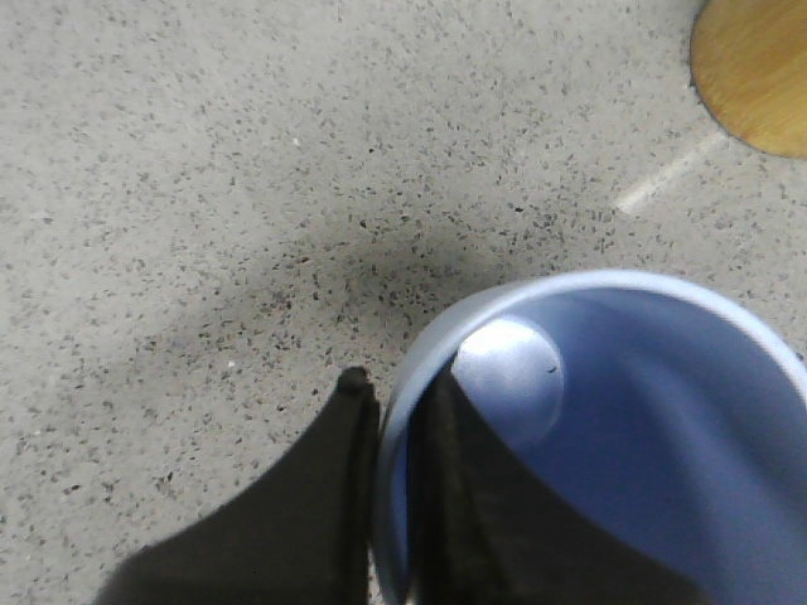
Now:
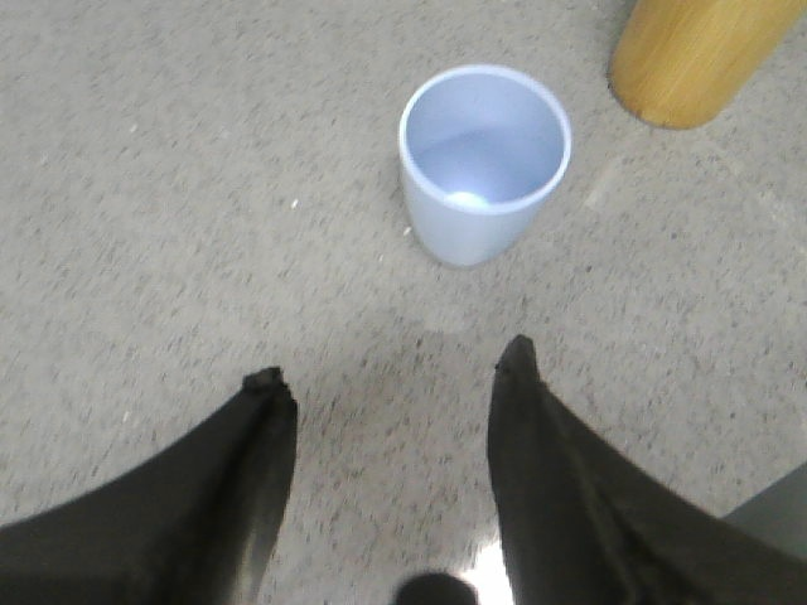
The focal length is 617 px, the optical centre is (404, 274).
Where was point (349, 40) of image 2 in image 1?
[247, 21]
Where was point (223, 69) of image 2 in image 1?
[31, 94]
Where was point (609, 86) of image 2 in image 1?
[693, 82]
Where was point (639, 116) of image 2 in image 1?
[744, 140]
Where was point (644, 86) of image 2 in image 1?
[768, 104]
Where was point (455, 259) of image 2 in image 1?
hidden
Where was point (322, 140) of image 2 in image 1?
[214, 221]
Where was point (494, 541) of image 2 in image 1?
out of view
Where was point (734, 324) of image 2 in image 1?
out of view
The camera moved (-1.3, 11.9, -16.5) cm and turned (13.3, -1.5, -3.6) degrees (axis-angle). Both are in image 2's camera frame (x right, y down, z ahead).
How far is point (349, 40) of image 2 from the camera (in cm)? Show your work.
In image 1: (247, 21)
Lens distortion: small
Corrected for the turn = (247, 21) rotated by (-13.3, 1.5, 3.6) degrees = (284, 169)
Disparity in y = 169 - 40 = 129 px
Pixels from centre = 169 - 274 = -105 px
Depth = (focal length · move down - pixels from centre · move ahead) / disparity = (617 · 11.9 - (-105) · (-16.5)) / 129 = (7342.3 - 1732.5) / 129 = 5609.8 / 129 = 43.5 cm
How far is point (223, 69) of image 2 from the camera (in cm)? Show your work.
In image 1: (31, 94)
Lens distortion: small
Corrected for the turn = (31, 94) rotated by (-13.3, 1.5, 3.6) degrees = (75, 223)
Disparity in y = 223 - 69 = 154 px
Pixels from centre = 223 - 274 = -51 px
Depth = (focal length · move down - pixels from centre · move ahead) / disparity = (617 · 11.9 - (-51) · (-16.5)) / 154 = (7342.3 - 841.5) / 154 = 6500.8 / 154 = 42.2 cm
